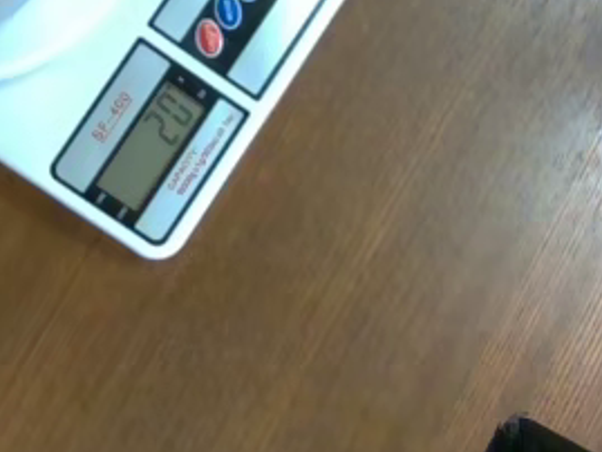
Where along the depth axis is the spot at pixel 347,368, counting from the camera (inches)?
roughly 12.6 inches
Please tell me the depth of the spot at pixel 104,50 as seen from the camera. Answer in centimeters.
roughly 28.4 centimeters
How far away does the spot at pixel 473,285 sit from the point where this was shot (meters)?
roughly 0.333 meters
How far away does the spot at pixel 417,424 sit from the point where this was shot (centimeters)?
roughly 32.3 centimeters
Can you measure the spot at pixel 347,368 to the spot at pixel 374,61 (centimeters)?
roughly 13.4 centimeters
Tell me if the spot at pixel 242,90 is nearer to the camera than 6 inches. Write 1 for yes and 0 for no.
0
